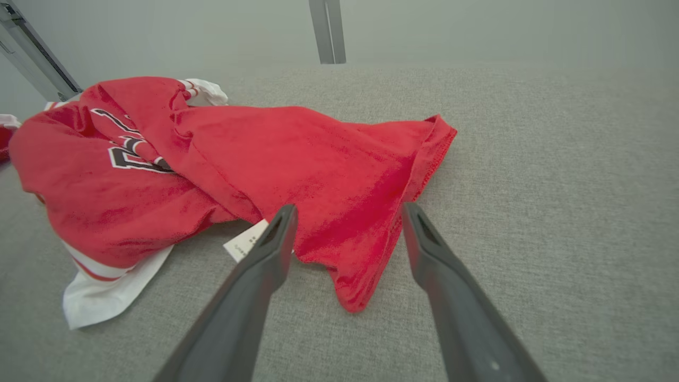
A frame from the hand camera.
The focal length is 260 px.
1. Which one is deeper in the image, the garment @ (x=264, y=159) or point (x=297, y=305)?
the garment @ (x=264, y=159)
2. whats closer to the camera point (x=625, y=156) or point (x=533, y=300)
point (x=533, y=300)
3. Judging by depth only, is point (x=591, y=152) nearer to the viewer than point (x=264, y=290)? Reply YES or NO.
NO
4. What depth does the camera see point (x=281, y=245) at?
3.4 inches
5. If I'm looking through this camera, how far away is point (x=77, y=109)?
8.9 inches
